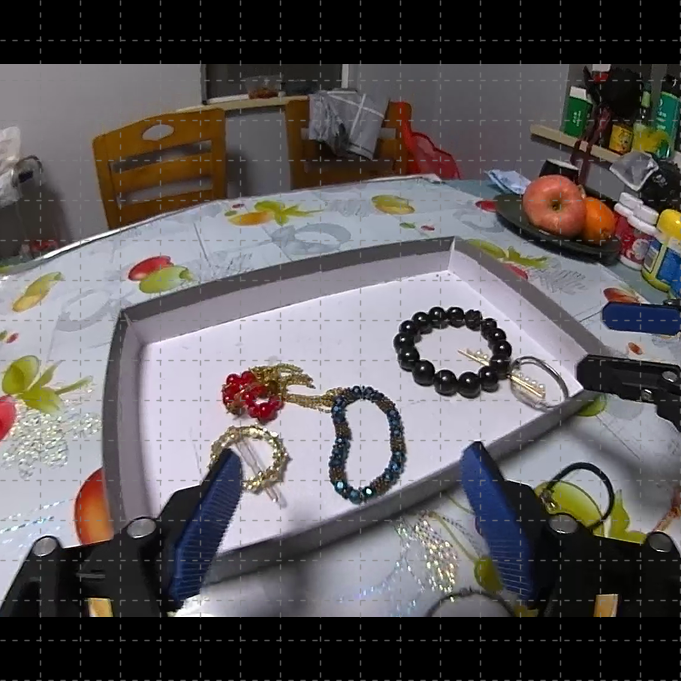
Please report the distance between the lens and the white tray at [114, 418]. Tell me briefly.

0.170 m from the camera.

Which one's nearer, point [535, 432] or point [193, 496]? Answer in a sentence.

Point [193, 496] is nearer.

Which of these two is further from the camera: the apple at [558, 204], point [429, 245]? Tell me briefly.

Looks like the apple at [558, 204].

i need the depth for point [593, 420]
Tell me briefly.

0.203 m or so.

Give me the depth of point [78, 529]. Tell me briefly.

Looks like 0.141 m.

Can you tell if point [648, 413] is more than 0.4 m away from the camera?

no

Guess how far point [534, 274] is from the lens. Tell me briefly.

Close to 0.364 m.

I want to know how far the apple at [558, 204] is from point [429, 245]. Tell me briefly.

Close to 0.222 m.

